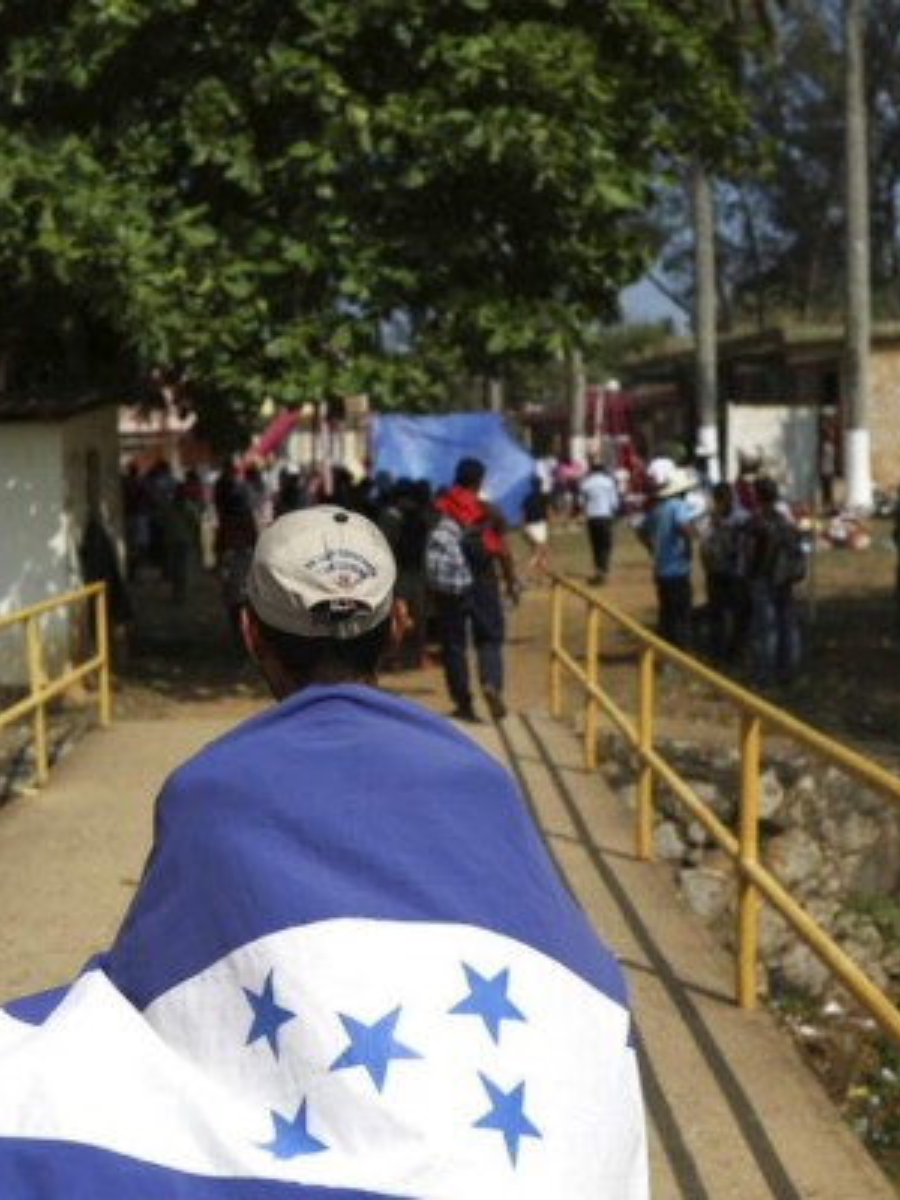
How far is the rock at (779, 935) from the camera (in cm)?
1019.5
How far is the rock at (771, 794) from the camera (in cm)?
1159.4
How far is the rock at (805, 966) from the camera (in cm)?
993.0
